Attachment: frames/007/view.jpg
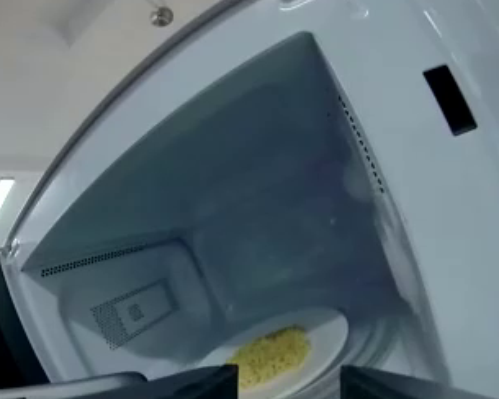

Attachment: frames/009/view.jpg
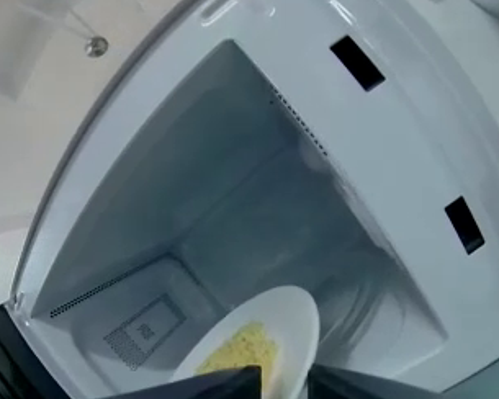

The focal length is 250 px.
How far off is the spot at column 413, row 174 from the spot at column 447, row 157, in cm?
1.6
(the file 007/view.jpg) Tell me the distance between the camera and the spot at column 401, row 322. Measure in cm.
15.7
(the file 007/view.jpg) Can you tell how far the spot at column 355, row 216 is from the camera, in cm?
32.3
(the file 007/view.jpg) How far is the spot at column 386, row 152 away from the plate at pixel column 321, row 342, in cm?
16.3
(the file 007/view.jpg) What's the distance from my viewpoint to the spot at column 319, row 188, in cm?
34.3
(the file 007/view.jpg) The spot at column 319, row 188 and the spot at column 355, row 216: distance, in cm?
6.4
